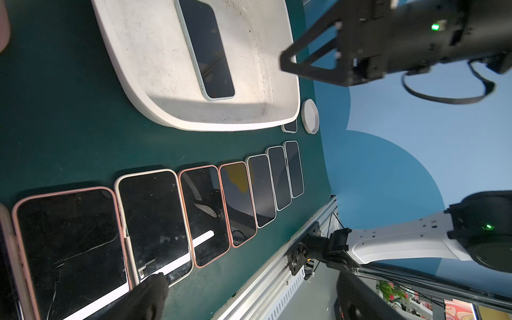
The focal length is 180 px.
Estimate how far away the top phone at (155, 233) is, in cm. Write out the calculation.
Physical span ≈ 13.5 cm
Opposite edges: (143, 172), (165, 276)
Span in the image = √((165 - 143)² + (276 - 172)²) = 106 px
Depth = focal length × physical span / span in the image = 180 × 13.5 / 106 = 22.9 cm
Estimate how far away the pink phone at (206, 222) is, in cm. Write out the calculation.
Physical span ≈ 14.9 cm
Opposite edges: (196, 167), (213, 260)
Span in the image = √((213 - 196)² + (260 - 167)²) = 95 px
Depth = focal length × physical span / span in the image = 180 × 14.9 / 95 = 28.2 cm
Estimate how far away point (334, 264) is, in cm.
44.7
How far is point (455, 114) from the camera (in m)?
0.496
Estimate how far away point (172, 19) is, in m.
0.275
